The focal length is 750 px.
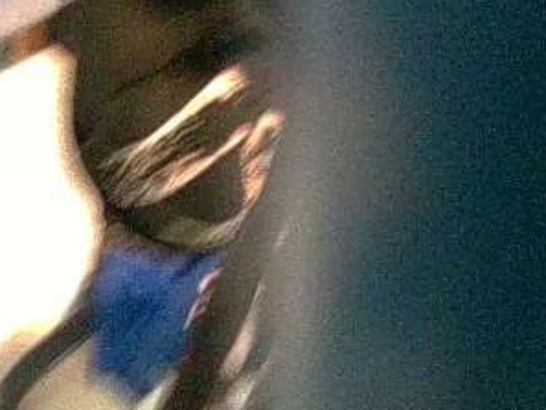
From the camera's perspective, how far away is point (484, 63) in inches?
3.06

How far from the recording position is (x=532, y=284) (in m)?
0.079

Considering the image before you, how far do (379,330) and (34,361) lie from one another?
80.3 cm

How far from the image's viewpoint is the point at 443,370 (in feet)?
0.279

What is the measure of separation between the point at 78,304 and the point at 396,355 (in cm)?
84.3

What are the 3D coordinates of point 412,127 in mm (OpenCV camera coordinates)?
(16, -9, 82)

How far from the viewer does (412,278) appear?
3.35 inches

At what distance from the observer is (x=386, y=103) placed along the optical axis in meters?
0.084

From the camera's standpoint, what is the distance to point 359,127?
0.086 m

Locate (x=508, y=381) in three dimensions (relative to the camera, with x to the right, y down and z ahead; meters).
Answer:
(0.027, 0.020, 0.085)

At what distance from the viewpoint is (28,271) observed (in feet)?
3.182

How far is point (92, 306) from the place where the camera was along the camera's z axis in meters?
0.825

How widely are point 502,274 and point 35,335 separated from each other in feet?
2.992

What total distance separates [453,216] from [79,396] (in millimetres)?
876

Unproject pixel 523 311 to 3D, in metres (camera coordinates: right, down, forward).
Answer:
(0.027, 0.012, 0.080)

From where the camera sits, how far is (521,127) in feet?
0.253
